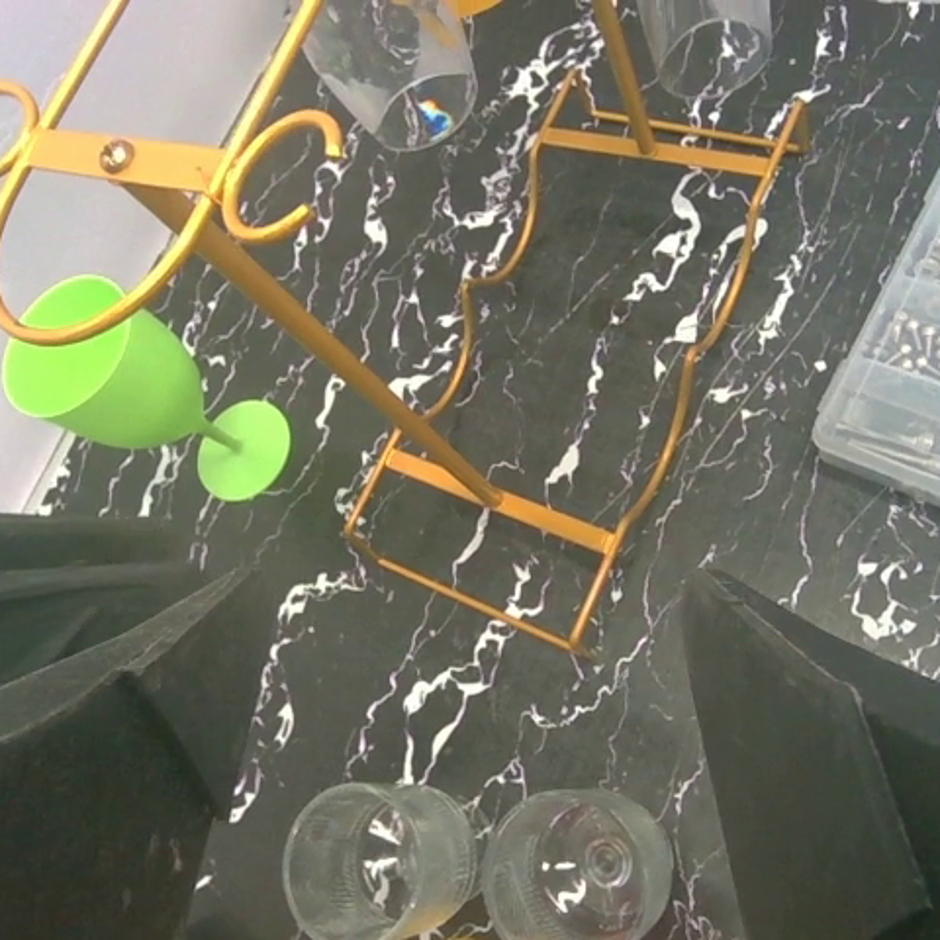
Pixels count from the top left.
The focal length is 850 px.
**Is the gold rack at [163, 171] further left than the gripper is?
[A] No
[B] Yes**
[B] Yes

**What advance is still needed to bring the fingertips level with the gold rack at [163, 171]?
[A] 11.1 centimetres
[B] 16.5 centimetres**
[A] 11.1 centimetres

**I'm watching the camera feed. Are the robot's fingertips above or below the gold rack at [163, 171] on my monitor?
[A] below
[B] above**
[A] below

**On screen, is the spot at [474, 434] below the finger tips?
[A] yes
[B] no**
[B] no

